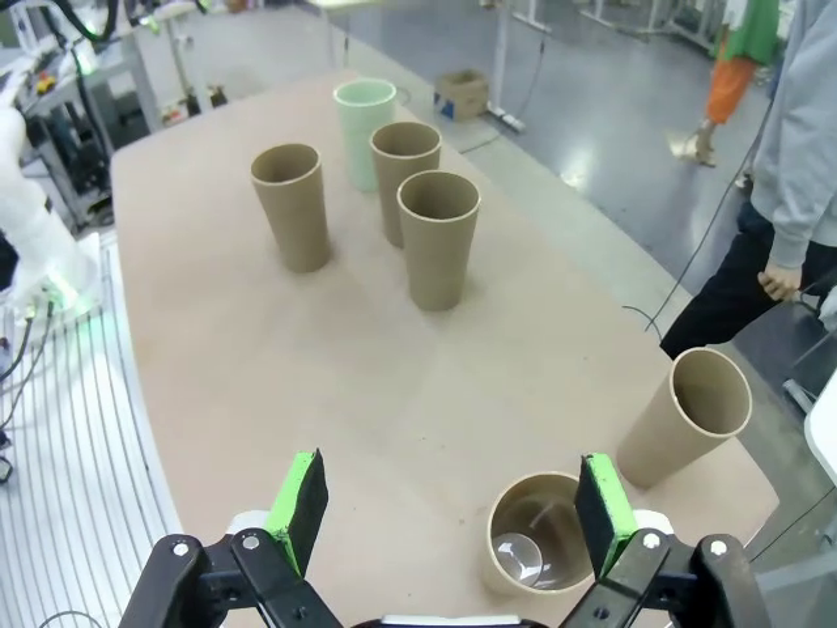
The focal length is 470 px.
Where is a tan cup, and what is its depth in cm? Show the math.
Pixel: (440, 202)
Edges: (405, 244), (472, 236)
Span in pixels = sqrt((472 - 405)^2 + (244 - 236)^2) = 67 px
Actual span: about 7.4 cm
Distance from the camera = focal length * actual span / span in pixels = 470 * 7.4 / 67 = 51.9 cm
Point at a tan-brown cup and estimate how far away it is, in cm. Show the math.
Pixel: (271, 169)
Edges: (264, 211), (324, 205)
Span in pixels = sqrt((324 - 264)^2 + (211 - 205)^2) = 60 px
Actual span: about 7.4 cm
Distance from the camera = focal length * actual span / span in pixels = 470 * 7.4 / 60 = 58.0 cm
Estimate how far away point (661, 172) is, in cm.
230.9
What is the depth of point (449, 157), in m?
0.790
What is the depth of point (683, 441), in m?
0.353
